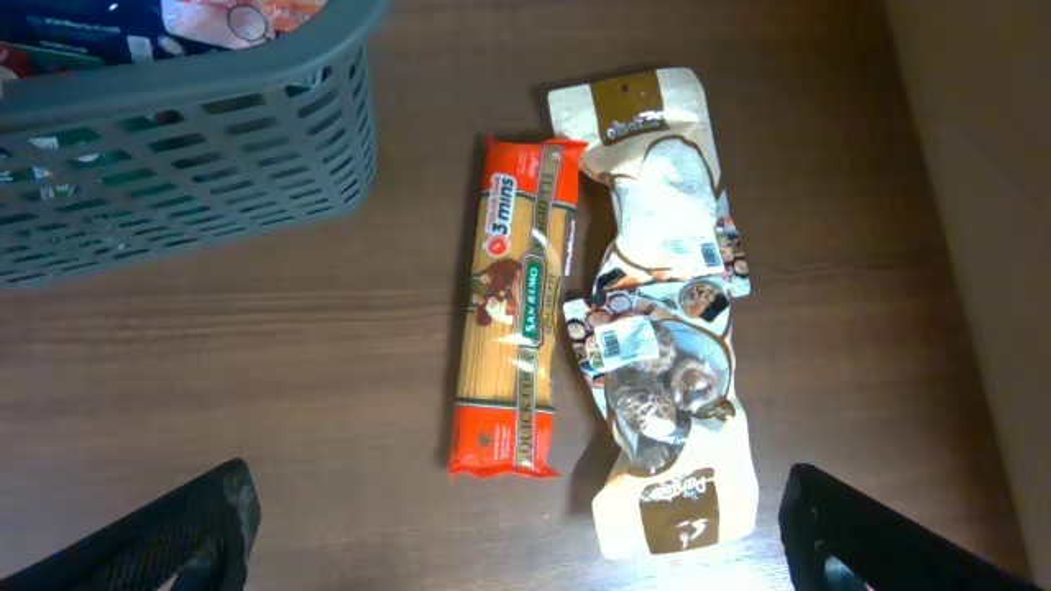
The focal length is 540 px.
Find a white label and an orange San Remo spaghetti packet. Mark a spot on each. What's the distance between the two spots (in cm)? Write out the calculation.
White label: pixel (626, 337), depth ≈ 46.6 cm
Orange San Remo spaghetti packet: pixel (504, 411), depth ≈ 42.7 cm
Offset in the image plane ≈ 11.9 cm
Depth offset = 46.6 − 42.7 = 3.9 cm
Distance = √(offset in the image plane² + depth offset²) = √(11.9² + 3.9²) = 12.5 cm
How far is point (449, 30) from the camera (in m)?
0.53
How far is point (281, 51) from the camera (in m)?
0.21
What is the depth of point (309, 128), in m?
0.29
